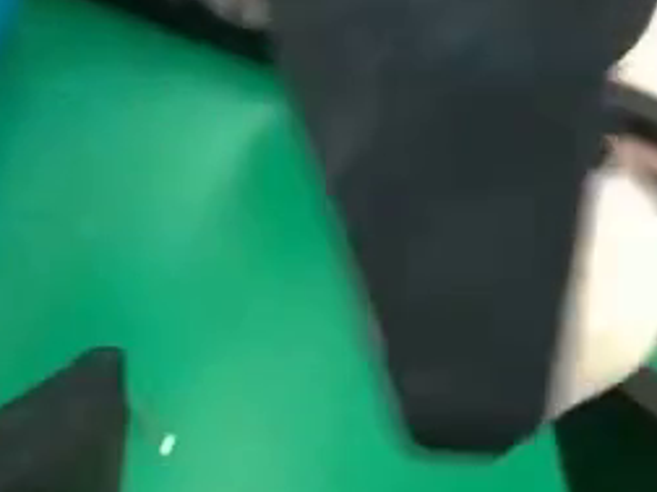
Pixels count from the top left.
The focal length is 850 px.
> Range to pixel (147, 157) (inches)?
14.0
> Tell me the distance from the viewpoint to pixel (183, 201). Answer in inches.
13.9
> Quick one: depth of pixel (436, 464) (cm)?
34.5
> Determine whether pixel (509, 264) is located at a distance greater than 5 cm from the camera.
yes
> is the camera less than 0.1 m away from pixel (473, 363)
yes
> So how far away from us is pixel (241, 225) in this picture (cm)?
35.8
